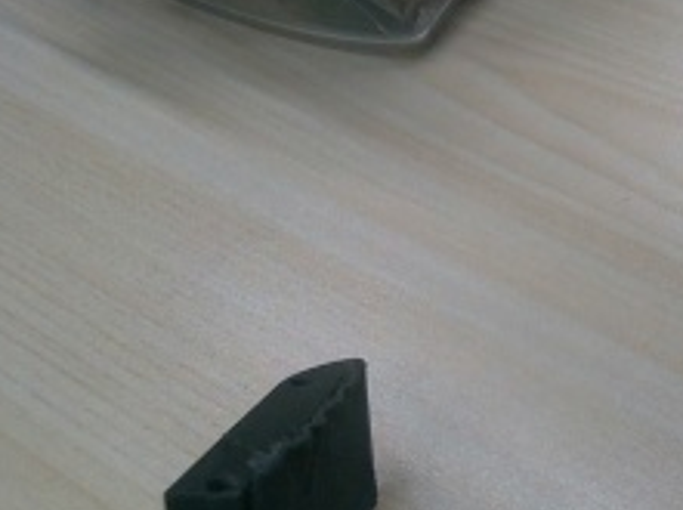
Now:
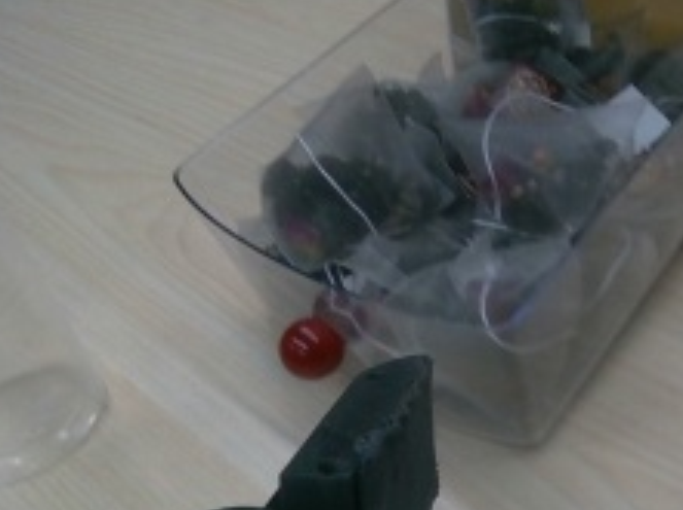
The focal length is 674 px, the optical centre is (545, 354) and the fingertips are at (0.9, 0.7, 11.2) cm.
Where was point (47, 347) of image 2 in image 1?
out of view
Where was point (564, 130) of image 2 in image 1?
out of view
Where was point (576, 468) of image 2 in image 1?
[472, 73]
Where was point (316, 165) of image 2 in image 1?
out of view
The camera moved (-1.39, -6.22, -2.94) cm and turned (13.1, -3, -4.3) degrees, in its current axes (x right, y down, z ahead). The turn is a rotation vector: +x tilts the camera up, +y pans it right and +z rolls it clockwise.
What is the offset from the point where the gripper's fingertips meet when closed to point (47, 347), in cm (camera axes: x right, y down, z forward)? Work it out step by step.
In image 1: out of view, so can't triangulate
Depth by eye ≈ 18.6 cm
Right of the camera ≈ -13.9 cm
Down from the camera ≈ -0.2 cm
Offset = (right, down, depth) - fingertips = (-13.9, -0.2, 18.6) - (0.9, 0.7, 11.2) = (-14.8, -0.9, 7.4) cm
Would the fingertips close on that exact spot? no
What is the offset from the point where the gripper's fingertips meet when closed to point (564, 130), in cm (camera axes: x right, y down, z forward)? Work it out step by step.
In image 1: out of view, so can't triangulate
Depth by eye ≈ 20.9 cm
Right of the camera = (x - centre x) * depth / focal length = (564 - 545) * 20.9 / 674 = 0.6 cm
Down from the camera = (y - centre y) * depth / focal length = (130 - 354) * 20.9 / 674 = -6.9 cm
Offset = (right, down, depth) - fingertips = (0.6, -6.9, 20.9) - (0.9, 0.7, 11.2) = (-0.3, -7.6, 9.7) cm
Would the fingertips close on that exact spot? no
